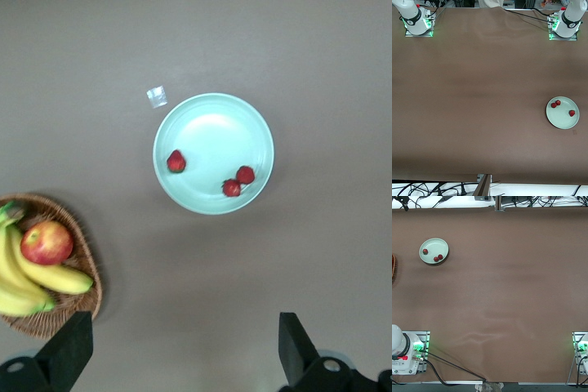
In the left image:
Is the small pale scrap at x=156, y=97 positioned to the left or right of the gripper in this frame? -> My answer: left.
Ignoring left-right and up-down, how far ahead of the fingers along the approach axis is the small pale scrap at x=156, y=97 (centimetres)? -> 37.5 cm from the fingertips.
